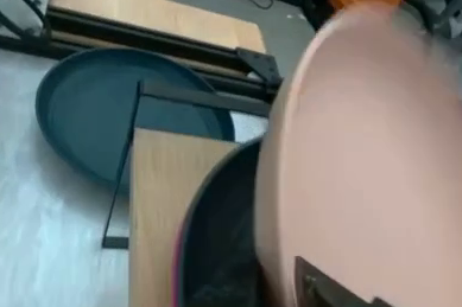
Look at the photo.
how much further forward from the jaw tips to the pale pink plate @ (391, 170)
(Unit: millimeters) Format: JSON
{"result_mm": 85}

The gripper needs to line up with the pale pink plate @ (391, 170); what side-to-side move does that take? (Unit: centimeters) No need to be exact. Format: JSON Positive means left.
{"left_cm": -7}

